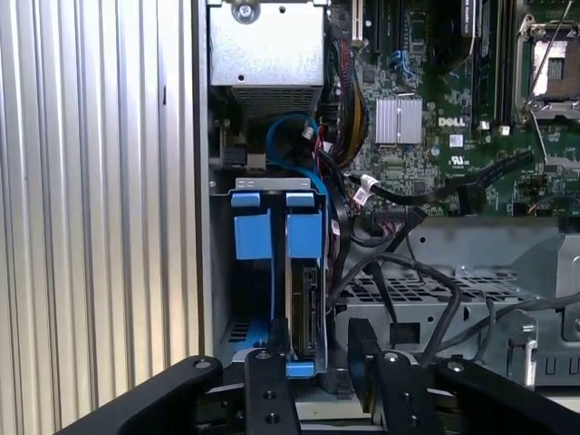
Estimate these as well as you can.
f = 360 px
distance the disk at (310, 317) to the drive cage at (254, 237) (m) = 0.061
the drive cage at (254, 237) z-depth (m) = 0.212
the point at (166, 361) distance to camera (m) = 0.371
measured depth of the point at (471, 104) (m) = 0.340
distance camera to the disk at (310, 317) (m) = 0.223
